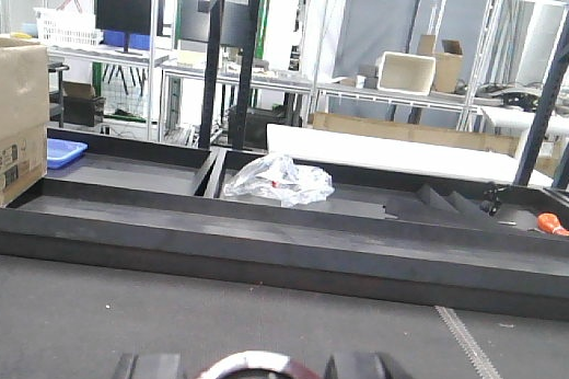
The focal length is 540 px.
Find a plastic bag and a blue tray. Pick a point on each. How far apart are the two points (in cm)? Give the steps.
Plastic bag: pixel (273, 175), depth ≈ 150.4 cm
Blue tray: pixel (64, 152), depth ≈ 160.6 cm
Gap in the image plane ≈ 62.1 cm
Depth gap = 160.6 - 150.4 = 10.2 cm
Distance = √(gap in the image plane² + depth gap²) = √(62.1² + 10.2²) = 62.9 cm
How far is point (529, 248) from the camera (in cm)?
104.9
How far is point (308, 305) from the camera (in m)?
0.781
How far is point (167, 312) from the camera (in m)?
0.718
